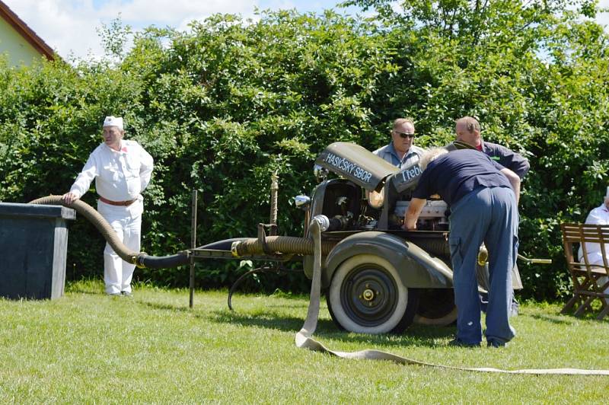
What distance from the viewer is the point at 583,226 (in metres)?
9.48

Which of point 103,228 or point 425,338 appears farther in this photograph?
point 103,228

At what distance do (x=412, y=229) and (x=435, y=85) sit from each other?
439 cm

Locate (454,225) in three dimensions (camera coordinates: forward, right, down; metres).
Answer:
(6.66, 1.20, 0.19)

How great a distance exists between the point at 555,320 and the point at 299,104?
4.31 metres

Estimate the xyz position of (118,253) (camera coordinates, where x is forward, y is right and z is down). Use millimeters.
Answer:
(9258, -2071, 572)

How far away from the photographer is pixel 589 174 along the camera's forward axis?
10.5 m

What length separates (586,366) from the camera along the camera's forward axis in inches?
233

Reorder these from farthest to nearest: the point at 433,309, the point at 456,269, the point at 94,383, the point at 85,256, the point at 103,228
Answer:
1. the point at 85,256
2. the point at 103,228
3. the point at 433,309
4. the point at 456,269
5. the point at 94,383

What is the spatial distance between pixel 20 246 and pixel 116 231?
1274 millimetres

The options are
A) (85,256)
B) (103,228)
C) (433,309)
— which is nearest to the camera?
(433,309)

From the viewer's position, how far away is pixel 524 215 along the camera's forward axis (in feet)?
34.8

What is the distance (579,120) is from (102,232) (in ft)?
20.0

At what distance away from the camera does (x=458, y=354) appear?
609 cm

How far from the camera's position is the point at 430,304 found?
7.91 metres

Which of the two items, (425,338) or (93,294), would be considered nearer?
(425,338)

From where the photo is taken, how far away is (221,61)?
11.7 metres

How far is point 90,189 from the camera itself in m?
10.8

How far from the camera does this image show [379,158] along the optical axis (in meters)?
7.71

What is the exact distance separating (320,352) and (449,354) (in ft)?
3.10

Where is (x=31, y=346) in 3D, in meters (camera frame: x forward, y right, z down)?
(5.82, -1.91, 1.00)

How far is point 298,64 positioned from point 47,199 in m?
3.98

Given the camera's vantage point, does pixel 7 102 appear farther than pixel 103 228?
Yes
